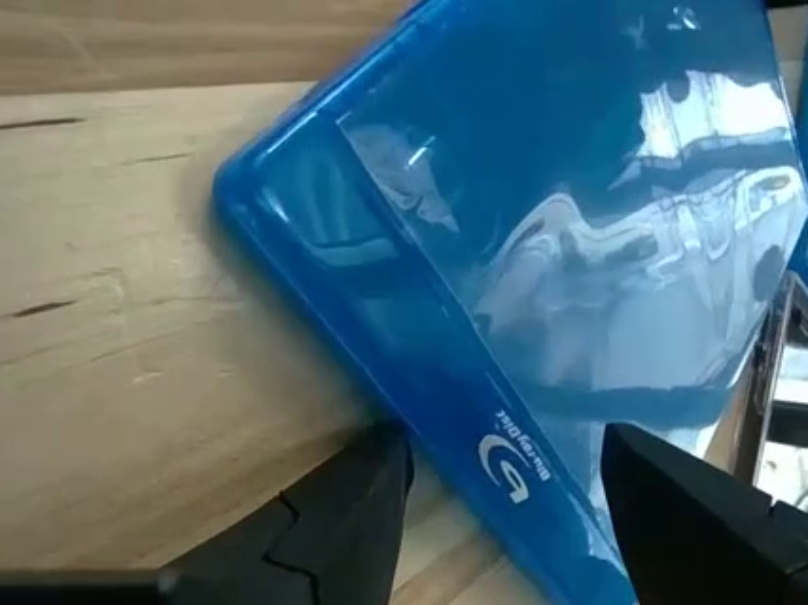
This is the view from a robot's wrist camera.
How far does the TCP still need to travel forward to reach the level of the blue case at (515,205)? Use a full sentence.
Looking down the gripper's axis, the fingertips are behind the blue case at (515,205) by 2.8 cm.

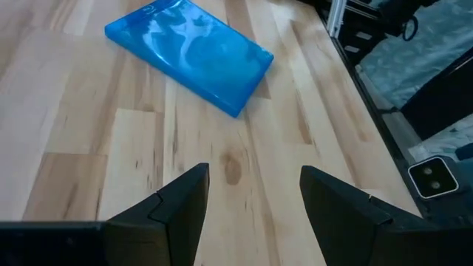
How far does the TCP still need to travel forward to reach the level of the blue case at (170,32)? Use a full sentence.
Looking down the gripper's axis, the fingertips are behind the blue case at (170,32) by 22.2 cm.

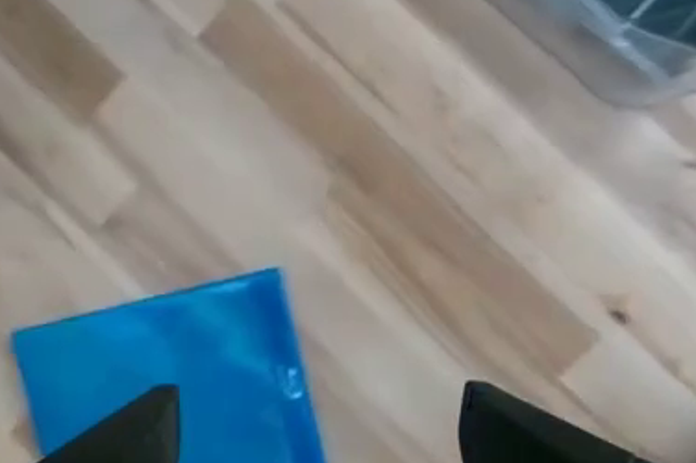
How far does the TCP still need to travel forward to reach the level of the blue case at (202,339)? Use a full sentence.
Looking down the gripper's axis, the fingertips are behind the blue case at (202,339) by 23.1 cm.

